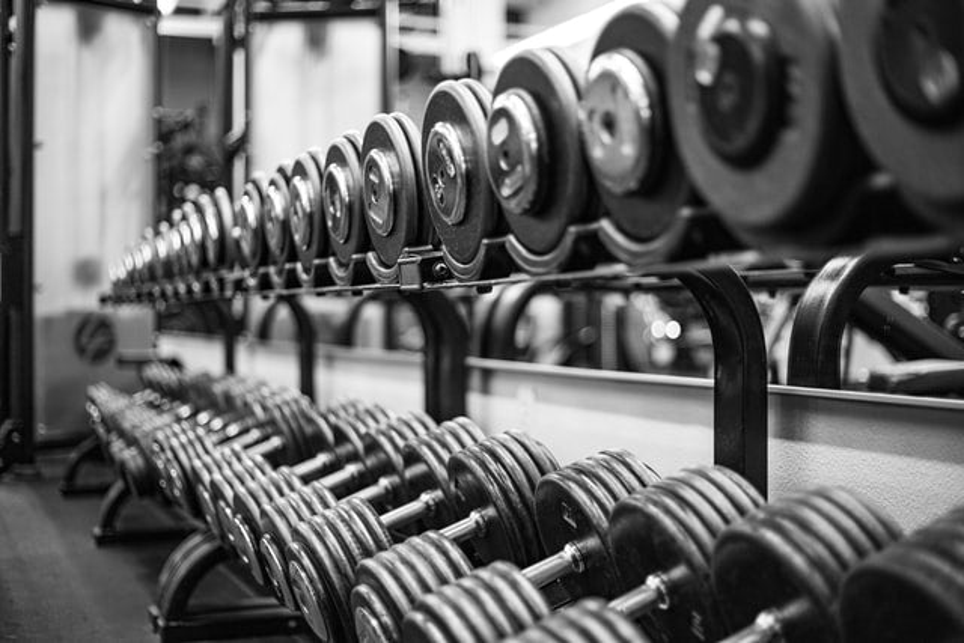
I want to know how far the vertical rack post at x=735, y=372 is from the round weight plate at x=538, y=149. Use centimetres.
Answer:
39.1 centimetres
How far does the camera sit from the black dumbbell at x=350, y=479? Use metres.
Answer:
2.443 metres
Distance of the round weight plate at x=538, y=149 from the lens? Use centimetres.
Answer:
151.5 centimetres
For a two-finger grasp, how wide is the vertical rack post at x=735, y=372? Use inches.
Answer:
2.3 inches
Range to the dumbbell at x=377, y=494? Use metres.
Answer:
2.267 metres
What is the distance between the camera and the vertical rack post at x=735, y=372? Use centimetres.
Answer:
174.2 centimetres
